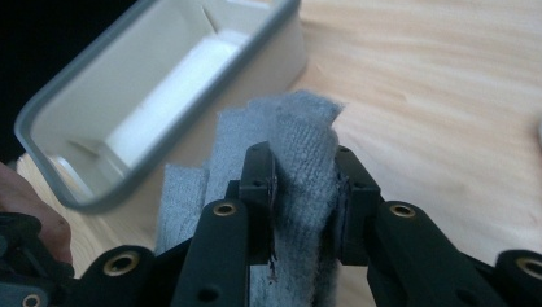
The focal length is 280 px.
Query: how far between the point at [455, 12] and the point at [197, 40]
Report lengths in m.
Result: 0.311 meters
Query: Which lies at the greater depth: the point at [197, 40] or the point at [505, 184]?
Result: the point at [197, 40]
Query: Depth estimate for the point at [305, 71], please. Report lengths in m.
Result: 0.312 meters
